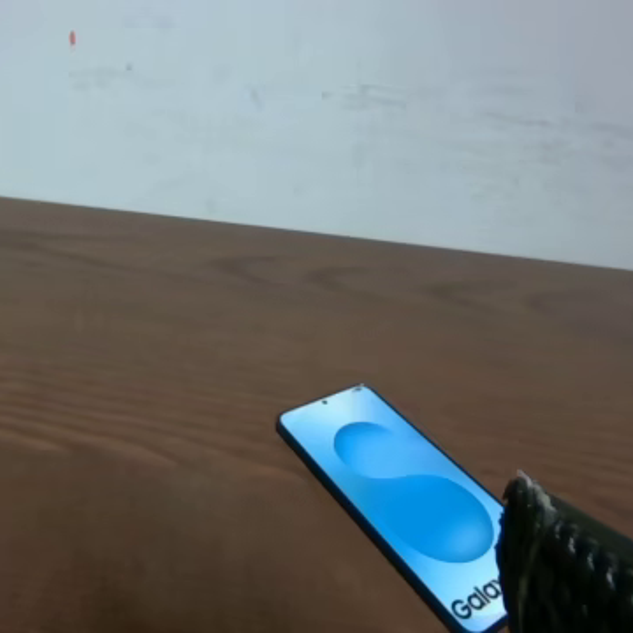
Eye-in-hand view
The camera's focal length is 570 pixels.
jaw tips to the phone forward along the tool axis: 15.2cm.
the phone side-to-side offset from the fingertips: Right: 9.7cm.
